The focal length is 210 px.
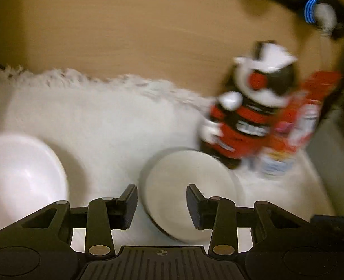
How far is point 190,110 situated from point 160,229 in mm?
242

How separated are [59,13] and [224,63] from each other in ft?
0.946

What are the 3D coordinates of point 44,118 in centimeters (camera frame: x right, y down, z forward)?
(-19.6, -3.3, 28.1)

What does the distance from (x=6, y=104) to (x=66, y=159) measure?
0.135 meters

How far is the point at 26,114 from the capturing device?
267 mm

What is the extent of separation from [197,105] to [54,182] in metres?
0.283

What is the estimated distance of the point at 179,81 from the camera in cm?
37.1

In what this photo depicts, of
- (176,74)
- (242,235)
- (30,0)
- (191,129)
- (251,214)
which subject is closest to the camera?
(251,214)

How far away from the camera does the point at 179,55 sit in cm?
33.2

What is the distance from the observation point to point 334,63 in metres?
0.377

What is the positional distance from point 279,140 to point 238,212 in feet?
0.862

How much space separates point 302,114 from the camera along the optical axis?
311 mm

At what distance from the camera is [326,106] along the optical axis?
0.386 meters

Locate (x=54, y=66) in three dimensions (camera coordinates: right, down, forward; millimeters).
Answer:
(-195, -122, 297)

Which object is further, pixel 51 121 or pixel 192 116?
pixel 192 116

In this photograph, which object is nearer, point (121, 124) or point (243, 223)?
point (243, 223)

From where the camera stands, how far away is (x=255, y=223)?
0.272ft

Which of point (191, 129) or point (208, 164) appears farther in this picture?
point (191, 129)

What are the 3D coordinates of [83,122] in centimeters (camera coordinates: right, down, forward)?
(-13.7, -2.6, 30.6)

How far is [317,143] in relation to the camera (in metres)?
0.410

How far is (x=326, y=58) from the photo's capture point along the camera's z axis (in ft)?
1.196

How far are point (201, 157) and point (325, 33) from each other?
29.9 centimetres

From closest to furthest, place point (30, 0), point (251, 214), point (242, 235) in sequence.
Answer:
point (251, 214)
point (30, 0)
point (242, 235)
